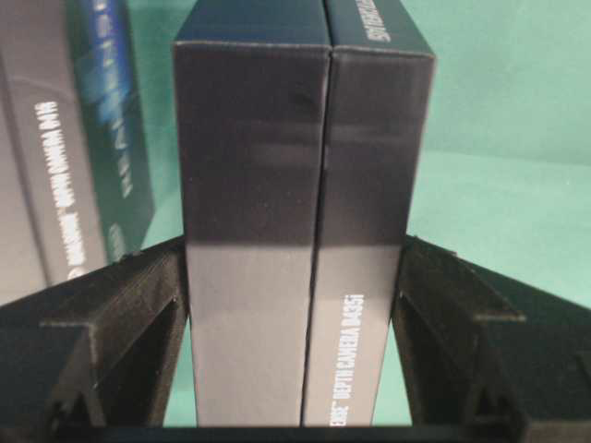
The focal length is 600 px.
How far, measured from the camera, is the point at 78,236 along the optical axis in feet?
0.69

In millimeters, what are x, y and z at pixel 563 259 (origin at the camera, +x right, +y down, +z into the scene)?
(147, 17, 324)

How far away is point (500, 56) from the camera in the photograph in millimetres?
281

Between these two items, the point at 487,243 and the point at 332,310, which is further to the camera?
the point at 487,243

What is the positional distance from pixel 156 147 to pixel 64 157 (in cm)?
9.3

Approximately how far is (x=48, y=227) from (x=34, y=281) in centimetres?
2.3

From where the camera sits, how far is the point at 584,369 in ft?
0.26

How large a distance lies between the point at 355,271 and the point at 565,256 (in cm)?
23.6

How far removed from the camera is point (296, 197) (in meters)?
0.12

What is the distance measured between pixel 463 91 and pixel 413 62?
0.20 meters

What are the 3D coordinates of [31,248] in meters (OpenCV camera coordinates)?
(-0.092, 0.007, 0.213)

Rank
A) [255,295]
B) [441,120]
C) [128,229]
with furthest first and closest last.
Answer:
[441,120] → [128,229] → [255,295]

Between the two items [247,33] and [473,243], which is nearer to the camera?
[247,33]

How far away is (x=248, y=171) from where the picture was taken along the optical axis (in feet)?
0.37

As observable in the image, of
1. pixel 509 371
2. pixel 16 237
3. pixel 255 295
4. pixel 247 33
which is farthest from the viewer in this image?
pixel 16 237

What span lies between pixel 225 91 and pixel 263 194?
22 millimetres

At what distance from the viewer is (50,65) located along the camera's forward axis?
0.19 m

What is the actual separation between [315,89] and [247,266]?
41 mm

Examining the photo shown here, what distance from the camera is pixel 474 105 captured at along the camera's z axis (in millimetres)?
290

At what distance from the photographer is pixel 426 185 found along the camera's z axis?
1.006 feet

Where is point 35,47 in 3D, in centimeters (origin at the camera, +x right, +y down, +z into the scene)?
(-7.9, -5.6, 18.5)

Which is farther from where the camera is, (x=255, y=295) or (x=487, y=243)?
(x=487, y=243)

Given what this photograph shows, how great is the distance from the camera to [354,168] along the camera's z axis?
11.4cm
